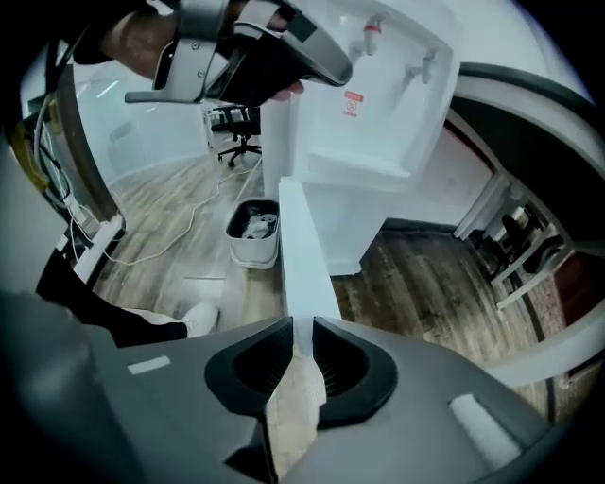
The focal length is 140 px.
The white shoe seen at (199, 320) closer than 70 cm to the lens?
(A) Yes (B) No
A
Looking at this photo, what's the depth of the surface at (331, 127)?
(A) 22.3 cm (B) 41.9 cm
A
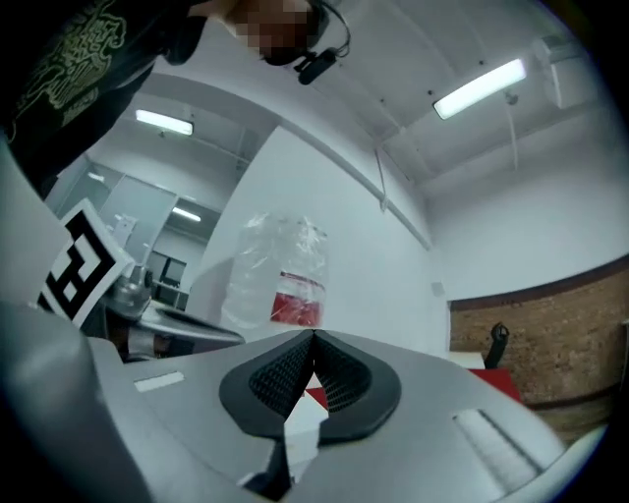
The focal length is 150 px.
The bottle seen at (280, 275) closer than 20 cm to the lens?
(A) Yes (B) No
B
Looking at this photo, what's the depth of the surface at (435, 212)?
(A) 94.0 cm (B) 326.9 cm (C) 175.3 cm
C
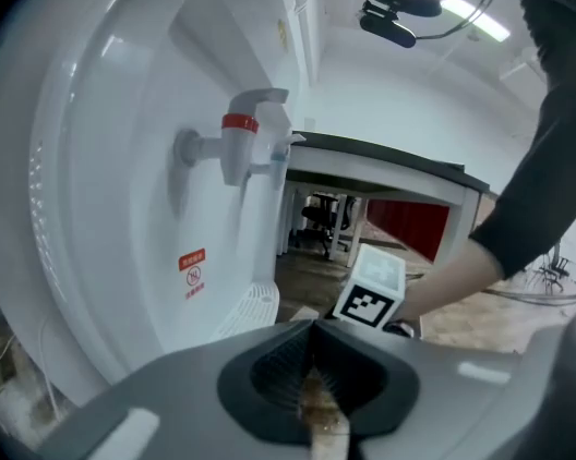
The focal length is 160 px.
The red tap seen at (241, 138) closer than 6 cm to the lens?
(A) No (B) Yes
A
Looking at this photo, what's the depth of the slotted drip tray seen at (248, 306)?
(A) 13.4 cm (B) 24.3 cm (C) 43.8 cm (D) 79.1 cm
B
